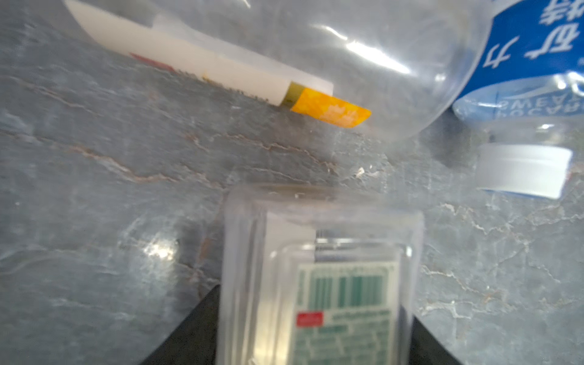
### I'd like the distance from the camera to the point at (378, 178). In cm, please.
Approximately 11.9 cm.

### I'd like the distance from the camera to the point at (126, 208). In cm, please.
Estimated at 8.6 cm.

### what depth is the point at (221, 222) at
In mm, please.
Maybe 97 mm.

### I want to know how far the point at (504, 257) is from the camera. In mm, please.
Estimated at 153 mm.

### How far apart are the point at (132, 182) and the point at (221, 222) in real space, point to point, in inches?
1.6 in or so.

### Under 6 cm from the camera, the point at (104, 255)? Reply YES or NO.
NO

